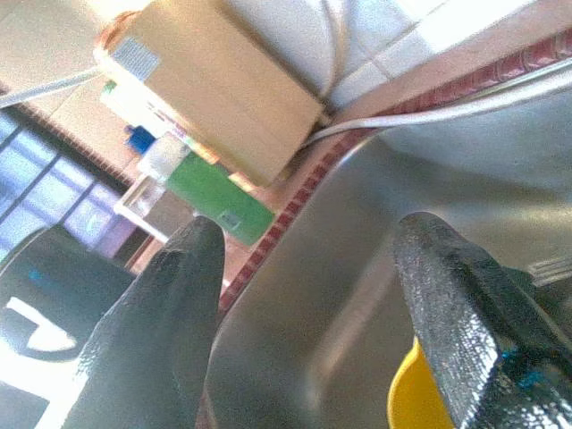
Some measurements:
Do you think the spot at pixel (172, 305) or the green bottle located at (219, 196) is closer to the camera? Pretty sure it's the spot at pixel (172, 305).
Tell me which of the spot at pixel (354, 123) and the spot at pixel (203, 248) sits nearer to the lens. The spot at pixel (203, 248) is nearer.
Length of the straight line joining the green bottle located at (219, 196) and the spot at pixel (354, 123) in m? 0.181m or so.
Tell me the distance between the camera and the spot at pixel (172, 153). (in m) Looks like 0.422m.
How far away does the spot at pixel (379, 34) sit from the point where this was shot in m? About 0.372m.
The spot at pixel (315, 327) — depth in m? Close to 0.431m.
